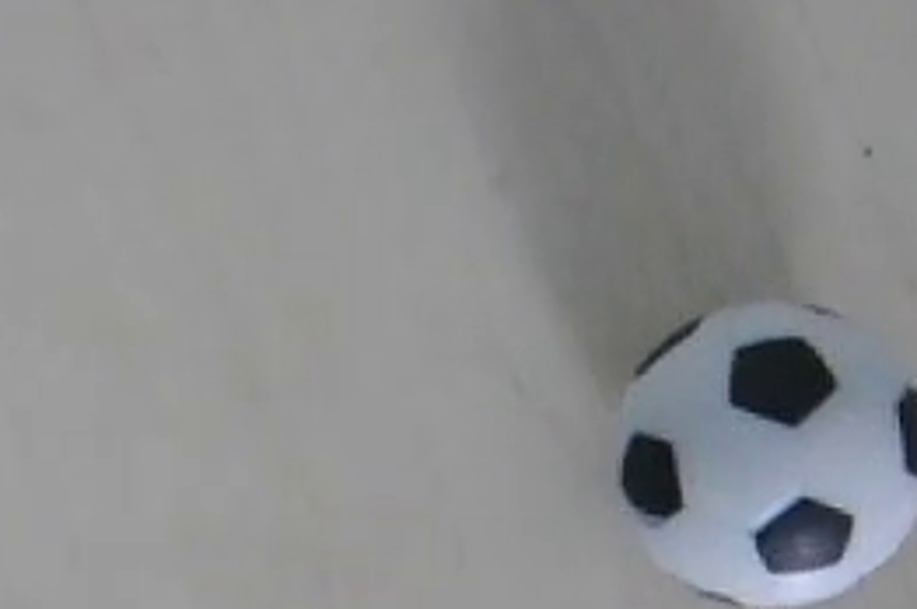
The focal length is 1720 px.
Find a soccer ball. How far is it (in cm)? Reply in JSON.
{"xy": [775, 425], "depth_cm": 18.5}
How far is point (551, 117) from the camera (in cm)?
21.5
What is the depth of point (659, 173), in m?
0.215
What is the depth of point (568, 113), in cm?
21.5
